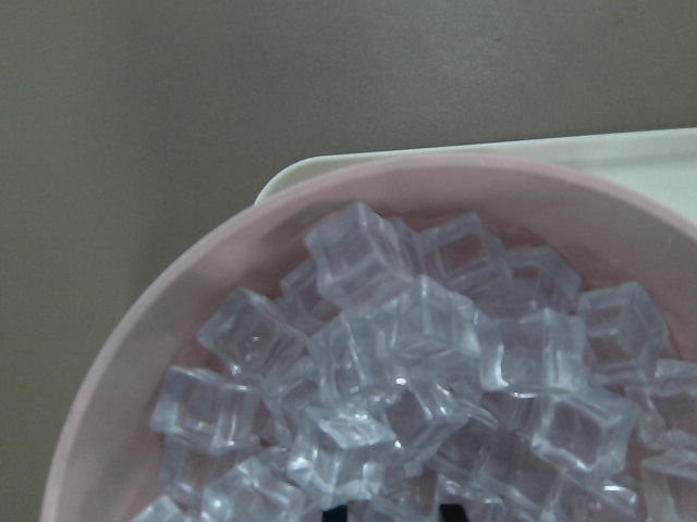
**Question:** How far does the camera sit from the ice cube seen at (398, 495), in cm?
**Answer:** 16.5 cm.

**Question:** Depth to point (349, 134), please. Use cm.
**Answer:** 23.1 cm.

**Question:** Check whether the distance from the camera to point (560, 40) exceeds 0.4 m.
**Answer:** Nope.

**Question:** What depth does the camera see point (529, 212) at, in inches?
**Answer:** 5.7 in.

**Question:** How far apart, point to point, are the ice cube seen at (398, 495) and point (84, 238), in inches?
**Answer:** 7.0 in.

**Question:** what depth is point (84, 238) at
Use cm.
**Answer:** 23.5 cm.

